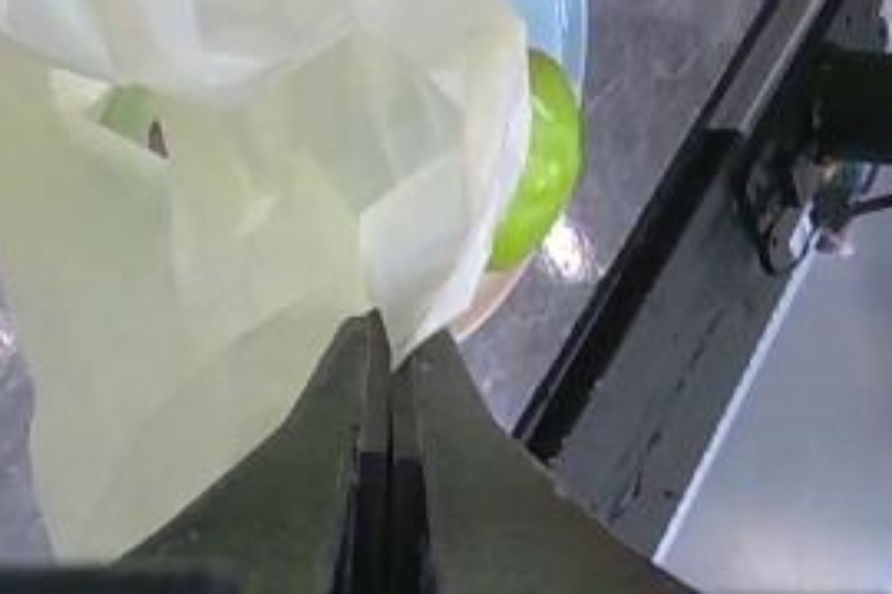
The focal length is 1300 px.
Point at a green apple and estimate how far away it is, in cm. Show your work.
Location: (559, 127)
Endpoints: (526, 255), (563, 70)
Size in pixels = √((563 - 526)² + (255 - 70)²) = 189 px
True size ≈ 5.7 cm
Depth = focal length × true size / size in pixels = 1300 × 5.7 / 189 = 39.2 cm
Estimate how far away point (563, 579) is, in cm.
7.9
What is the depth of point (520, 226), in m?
0.380
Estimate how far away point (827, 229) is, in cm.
76.5
